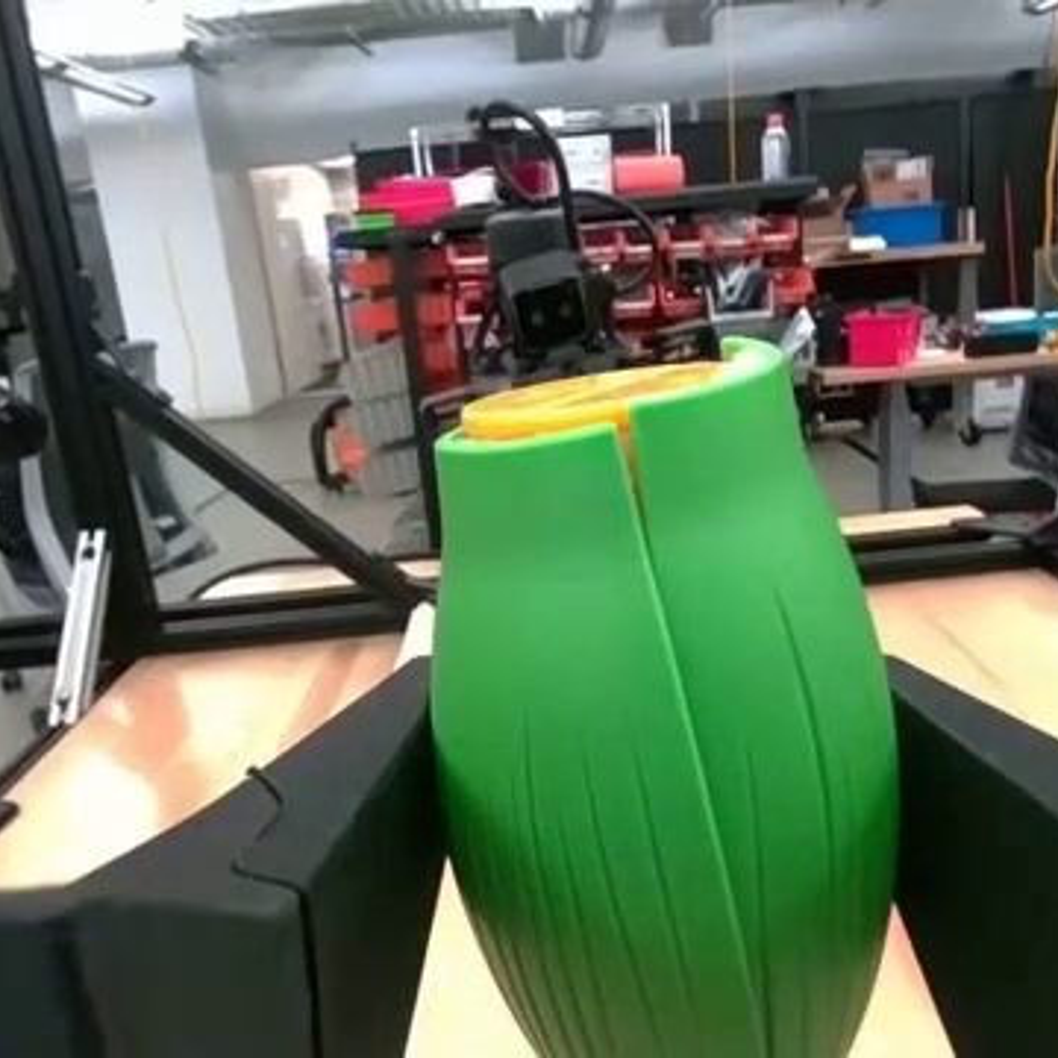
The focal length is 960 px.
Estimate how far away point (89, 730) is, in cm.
62.4
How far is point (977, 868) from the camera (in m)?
0.08
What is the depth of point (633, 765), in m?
0.07
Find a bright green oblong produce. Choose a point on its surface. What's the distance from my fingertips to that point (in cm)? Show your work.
Where the fingertips would meet: pixel (655, 694), depth ≈ 10.9 cm
Bright green oblong produce: pixel (665, 745), depth ≈ 7.3 cm
Forward = object depth − fingertip depth = 7.3 − 10.9 = -3.6 cm
Right of the fingertips ≈ -0.3 cm
Down from the fingertips ≈ -0.2 cm
Distance = √(forward² + right² + down²) = √((-3.6)² + (-0.3)² + (-0.2)²) = 3.6 cm
